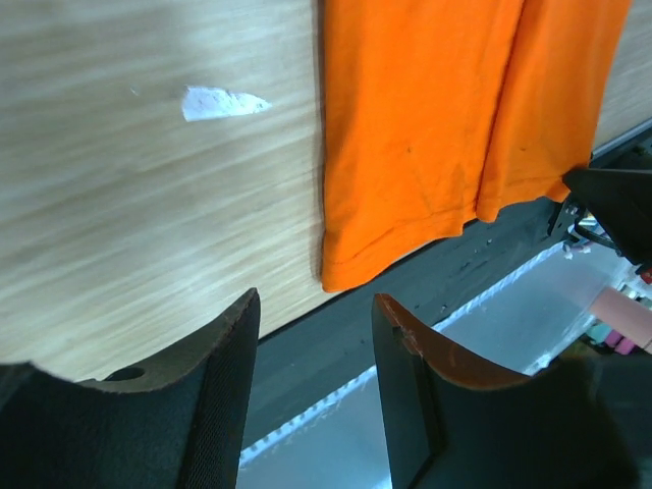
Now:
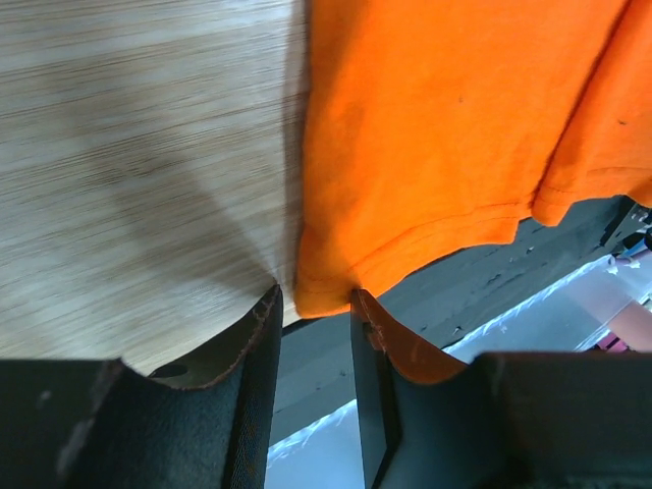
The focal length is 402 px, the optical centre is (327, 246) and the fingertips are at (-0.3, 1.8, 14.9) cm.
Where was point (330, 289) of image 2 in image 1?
[344, 270]
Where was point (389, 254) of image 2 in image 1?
[378, 247]
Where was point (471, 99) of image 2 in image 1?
[415, 149]
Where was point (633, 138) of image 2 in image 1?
[534, 158]
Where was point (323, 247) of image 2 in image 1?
[338, 242]
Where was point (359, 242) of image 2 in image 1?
[358, 239]
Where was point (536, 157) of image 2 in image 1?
[469, 177]
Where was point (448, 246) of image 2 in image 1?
[418, 240]
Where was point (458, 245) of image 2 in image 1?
[425, 239]
